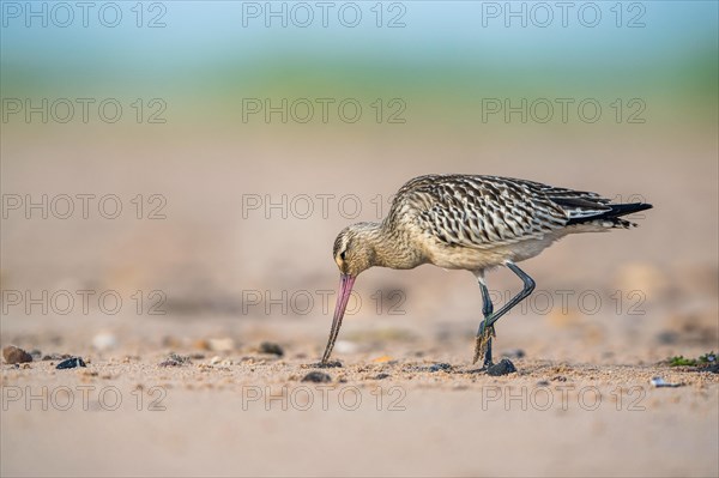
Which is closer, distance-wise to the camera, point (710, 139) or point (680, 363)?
point (680, 363)

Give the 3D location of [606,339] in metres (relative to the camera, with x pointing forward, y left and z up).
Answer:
(13.86, -3.09, -1.26)

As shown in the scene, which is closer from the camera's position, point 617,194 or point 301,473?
point 301,473

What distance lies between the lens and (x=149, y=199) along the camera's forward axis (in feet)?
92.8

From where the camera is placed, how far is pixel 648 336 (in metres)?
14.2

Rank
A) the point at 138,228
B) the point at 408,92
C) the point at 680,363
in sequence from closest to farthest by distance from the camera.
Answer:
the point at 680,363
the point at 138,228
the point at 408,92

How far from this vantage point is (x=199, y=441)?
26.2ft

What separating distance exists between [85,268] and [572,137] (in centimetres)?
2178

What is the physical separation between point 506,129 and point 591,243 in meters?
18.5

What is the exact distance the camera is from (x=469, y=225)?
11031 mm

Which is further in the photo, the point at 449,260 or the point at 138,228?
the point at 138,228

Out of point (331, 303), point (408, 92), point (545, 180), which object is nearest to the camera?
point (331, 303)

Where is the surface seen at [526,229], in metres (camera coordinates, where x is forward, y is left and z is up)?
(11.02, -1.66, 0.10)

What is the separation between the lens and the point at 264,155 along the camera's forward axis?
117 feet

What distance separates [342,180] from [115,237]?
7.70 m

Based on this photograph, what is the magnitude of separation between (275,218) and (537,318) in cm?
843

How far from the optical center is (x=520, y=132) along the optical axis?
1543 inches

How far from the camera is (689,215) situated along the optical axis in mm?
24844

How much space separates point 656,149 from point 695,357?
25295 mm

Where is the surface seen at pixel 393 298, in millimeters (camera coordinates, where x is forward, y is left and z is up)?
(17938, -552, -968)

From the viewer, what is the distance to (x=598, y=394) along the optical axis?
30.1 feet

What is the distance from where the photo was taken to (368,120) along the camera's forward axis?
4334cm

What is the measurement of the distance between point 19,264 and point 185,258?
3.05 m
